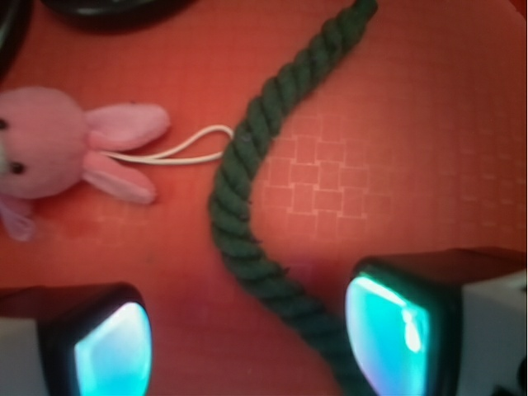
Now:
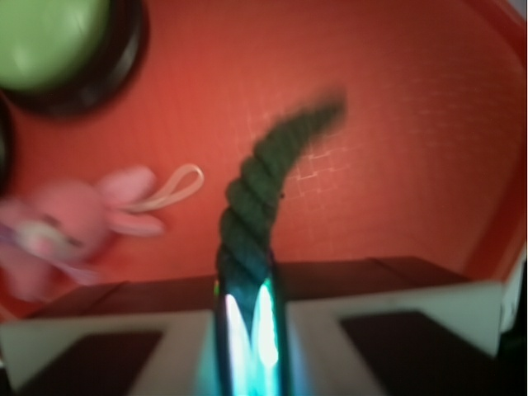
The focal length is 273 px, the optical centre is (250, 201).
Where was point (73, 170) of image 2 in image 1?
[69, 87]
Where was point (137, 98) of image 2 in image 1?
[184, 26]
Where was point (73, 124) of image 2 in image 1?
[93, 34]
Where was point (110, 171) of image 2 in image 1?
[113, 101]
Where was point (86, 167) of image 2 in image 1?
[86, 87]
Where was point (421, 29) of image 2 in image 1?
out of view
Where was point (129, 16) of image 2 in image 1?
out of view
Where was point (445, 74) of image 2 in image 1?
out of view
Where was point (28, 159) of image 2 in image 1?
[24, 59]
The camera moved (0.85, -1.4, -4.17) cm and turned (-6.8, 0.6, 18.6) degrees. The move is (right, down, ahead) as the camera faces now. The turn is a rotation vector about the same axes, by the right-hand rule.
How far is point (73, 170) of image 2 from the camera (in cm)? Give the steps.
In image 1: (69, 87)
Lens distortion: too large to triangulate
Depth by eye ≈ 13.4 cm
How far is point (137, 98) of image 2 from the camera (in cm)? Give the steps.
In image 1: (184, 26)
Lens distortion: too large to triangulate
Depth by eye ≈ 13.2 cm
